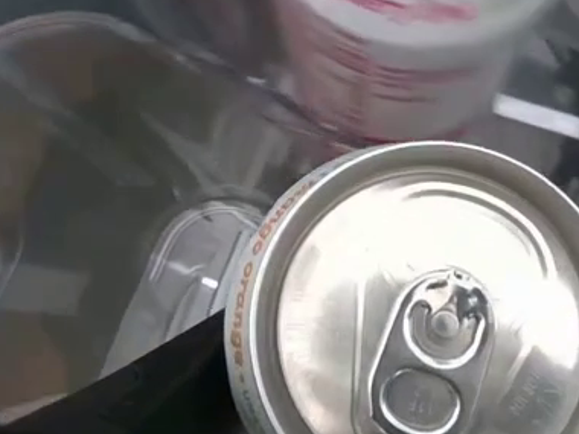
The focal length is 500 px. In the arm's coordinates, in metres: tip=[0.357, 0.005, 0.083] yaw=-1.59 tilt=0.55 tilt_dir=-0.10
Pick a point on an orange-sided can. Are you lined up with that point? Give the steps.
Orange-sided can: at (428, 325)
Where the gripper would land: (409, 331)
Error right in the image ≈ -0.003 m
Error up in the image ≈ 0.000 m
Image right, in the arm's axes = (cos(yaw), sin(yaw)) = (cos(-1.59), sin(-1.59)) = (-0.019, -1.000)
Image up, in the arm's axes = (-sin(yaw), cos(yaw)) = (1.000, -0.019)
Move = error right · image right + error up · image up = -0.003 · (-0.019, -1.000) + 0.000 · (1.000, -0.019) = (0.000, 0.003) m
New position = tip + move = (0.357, 0.005) + (0.000, 0.003) = (0.357, 0.008) m
Length of the move = √(0.000² + 0.003²) = 0.003 m
Lined up (within 0.02 m)? 0.003 < 0.02, so yes
